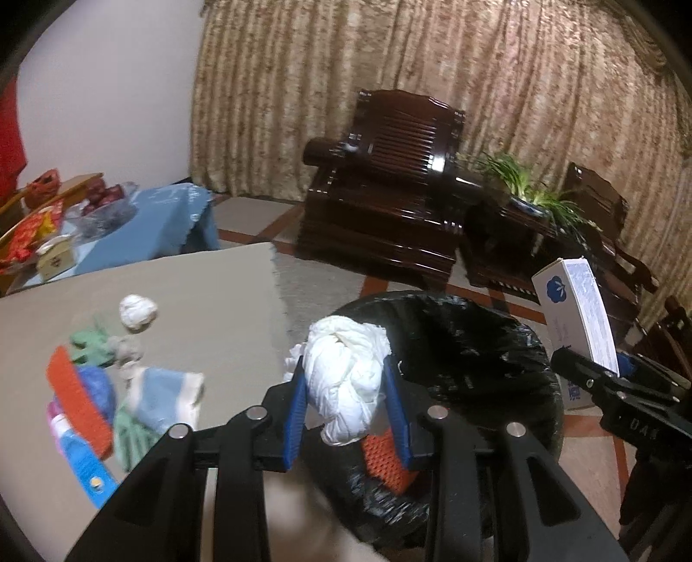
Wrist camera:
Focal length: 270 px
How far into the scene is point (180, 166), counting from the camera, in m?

1.891m

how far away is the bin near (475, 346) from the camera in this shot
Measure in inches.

15.3in

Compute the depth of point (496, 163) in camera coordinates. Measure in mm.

1277mm

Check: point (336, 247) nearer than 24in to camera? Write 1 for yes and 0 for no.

0

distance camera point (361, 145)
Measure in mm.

1504mm

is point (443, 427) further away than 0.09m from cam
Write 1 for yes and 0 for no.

0

